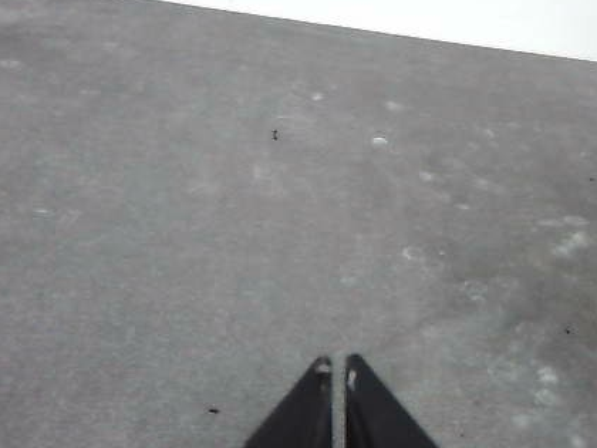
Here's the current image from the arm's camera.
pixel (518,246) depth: 38.1 cm
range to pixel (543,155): 49.2 cm
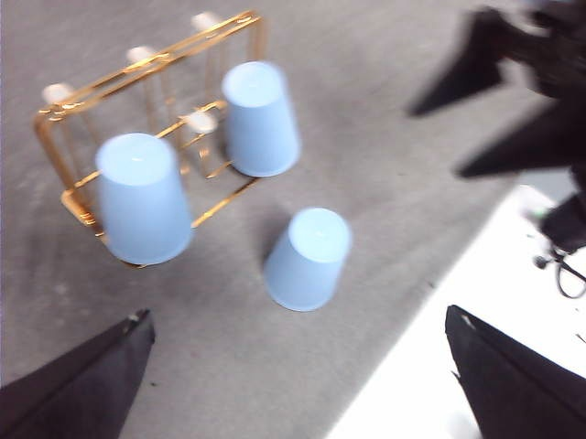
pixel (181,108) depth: 56.7 cm
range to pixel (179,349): 41.6 cm
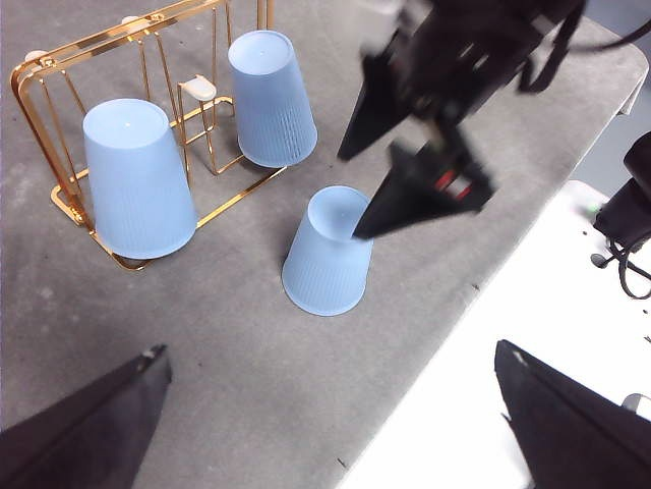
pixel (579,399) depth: 8.8 cm
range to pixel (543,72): 30.3 cm
